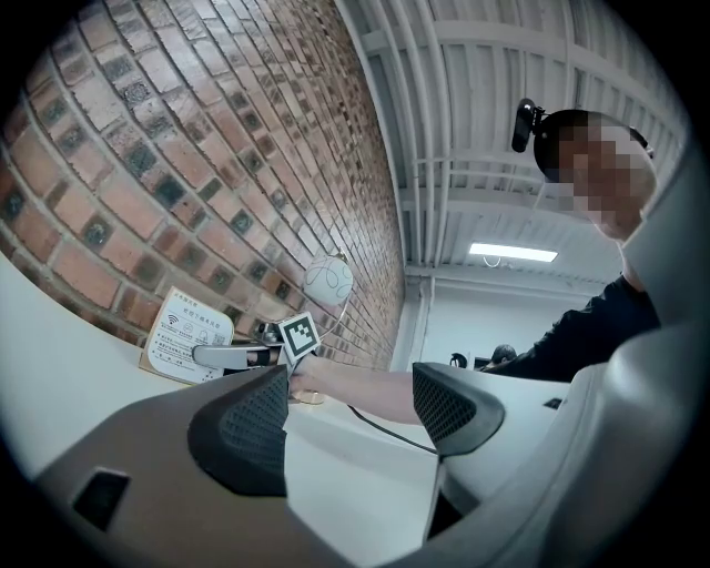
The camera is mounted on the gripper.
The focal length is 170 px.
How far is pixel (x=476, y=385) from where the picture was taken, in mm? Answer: 50 mm.
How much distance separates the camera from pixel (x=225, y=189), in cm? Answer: I'd say 26.2 cm.
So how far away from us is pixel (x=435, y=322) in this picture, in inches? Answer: Estimated at 112.8 in.
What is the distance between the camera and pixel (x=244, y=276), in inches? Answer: About 13.1 in from the camera.
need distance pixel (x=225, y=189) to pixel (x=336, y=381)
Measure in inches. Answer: They're about 16.3 in apart.
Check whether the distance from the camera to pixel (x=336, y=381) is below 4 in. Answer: No.
